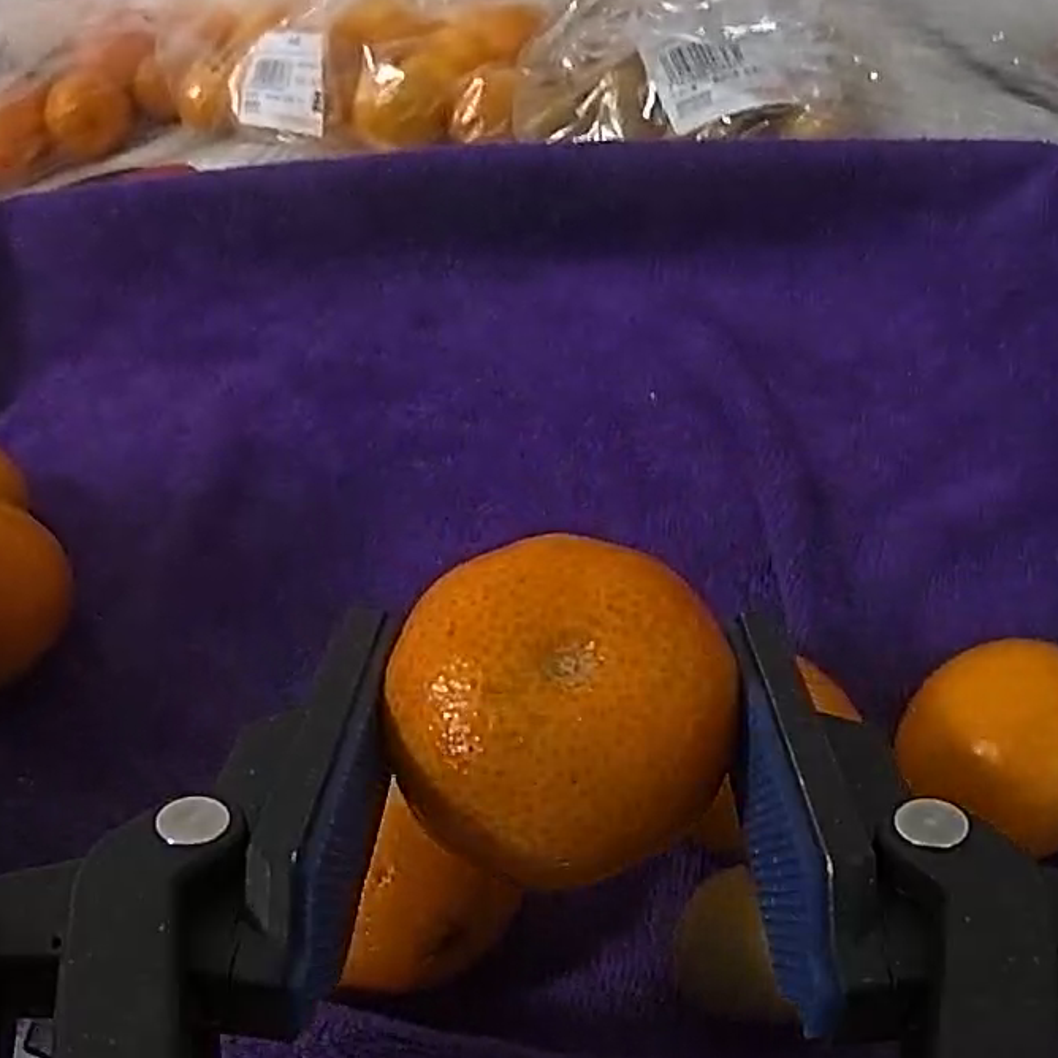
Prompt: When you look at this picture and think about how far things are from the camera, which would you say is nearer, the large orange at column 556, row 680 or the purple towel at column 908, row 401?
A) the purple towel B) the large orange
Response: B

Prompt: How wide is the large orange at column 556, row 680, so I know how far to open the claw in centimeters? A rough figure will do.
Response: 4 cm.

